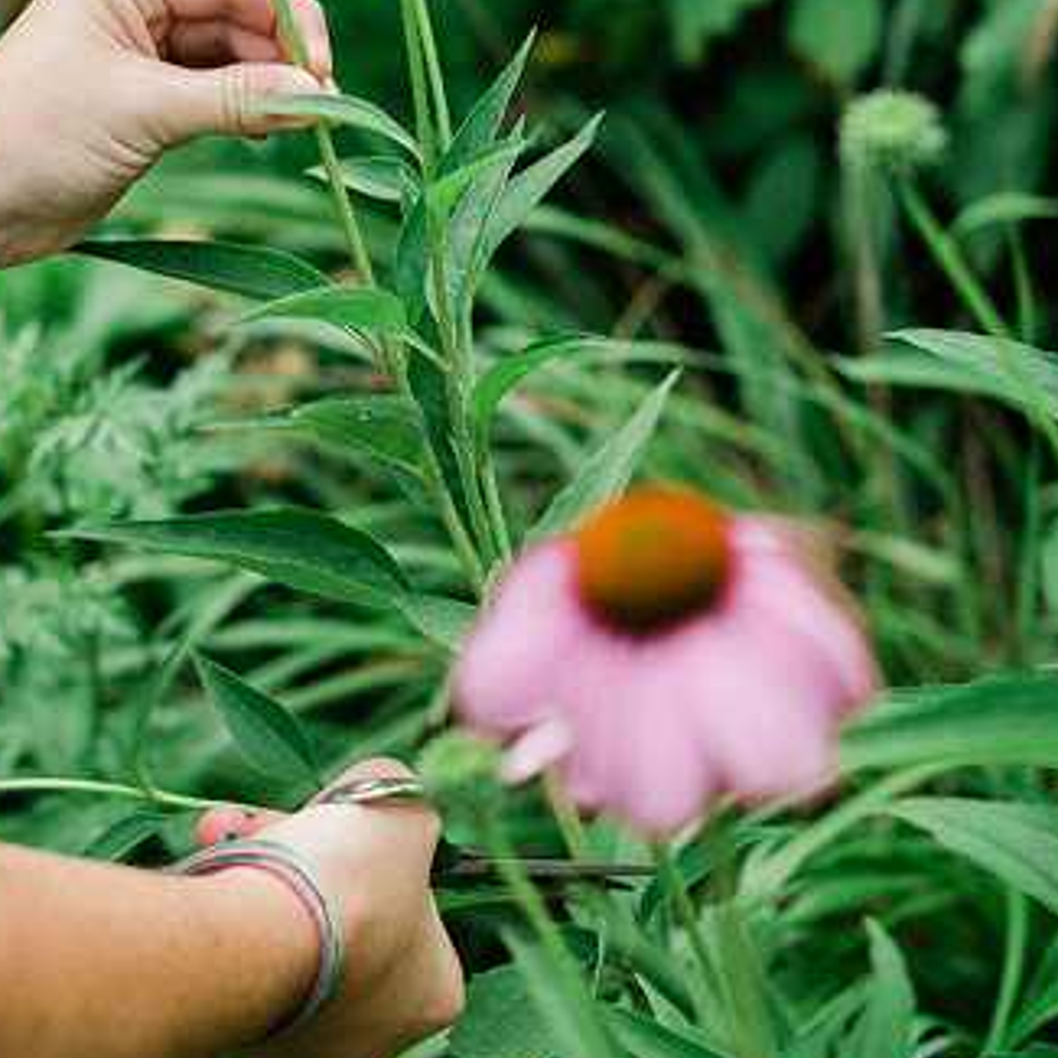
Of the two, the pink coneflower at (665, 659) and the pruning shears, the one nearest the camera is the pink coneflower.
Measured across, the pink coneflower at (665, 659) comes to 9 cm.
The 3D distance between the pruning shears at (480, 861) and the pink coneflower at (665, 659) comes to 31 cm.
